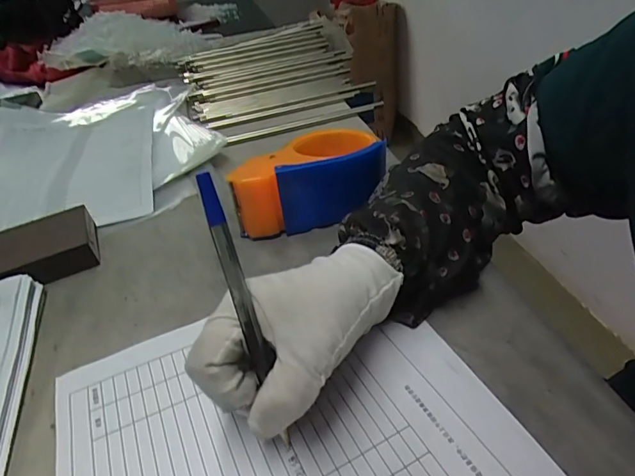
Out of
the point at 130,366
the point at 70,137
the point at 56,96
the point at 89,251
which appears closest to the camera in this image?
the point at 130,366

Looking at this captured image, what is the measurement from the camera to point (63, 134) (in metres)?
0.614

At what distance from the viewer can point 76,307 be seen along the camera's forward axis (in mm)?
328

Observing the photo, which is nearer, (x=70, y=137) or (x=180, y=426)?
(x=180, y=426)

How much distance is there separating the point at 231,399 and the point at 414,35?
275.1 cm

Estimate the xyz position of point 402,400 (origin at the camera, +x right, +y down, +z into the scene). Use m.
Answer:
(0.046, 0.088, 0.232)

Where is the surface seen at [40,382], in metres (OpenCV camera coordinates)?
(-0.174, 0.091, 0.271)

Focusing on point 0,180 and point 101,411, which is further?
point 0,180

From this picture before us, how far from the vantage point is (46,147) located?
1.863 feet

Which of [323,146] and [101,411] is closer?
[101,411]

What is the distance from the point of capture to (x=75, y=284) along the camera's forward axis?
0.353m

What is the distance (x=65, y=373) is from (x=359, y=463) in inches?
7.52

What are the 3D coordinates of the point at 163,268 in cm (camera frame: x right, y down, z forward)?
(-12.4, 2.4, 34.6)

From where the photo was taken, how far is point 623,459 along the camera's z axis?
195 millimetres

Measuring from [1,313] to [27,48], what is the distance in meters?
1.141

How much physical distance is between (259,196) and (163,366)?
0.146 m

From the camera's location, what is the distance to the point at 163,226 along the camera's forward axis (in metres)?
0.403

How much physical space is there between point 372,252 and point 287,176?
12.5cm

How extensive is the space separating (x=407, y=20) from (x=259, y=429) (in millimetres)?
2720

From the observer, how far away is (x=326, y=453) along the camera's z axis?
214 millimetres

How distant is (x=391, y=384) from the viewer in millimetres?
241

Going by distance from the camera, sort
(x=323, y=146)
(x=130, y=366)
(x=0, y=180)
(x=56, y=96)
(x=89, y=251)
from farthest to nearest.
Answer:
(x=56, y=96) > (x=0, y=180) > (x=323, y=146) > (x=89, y=251) > (x=130, y=366)

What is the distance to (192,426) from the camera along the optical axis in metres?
0.237
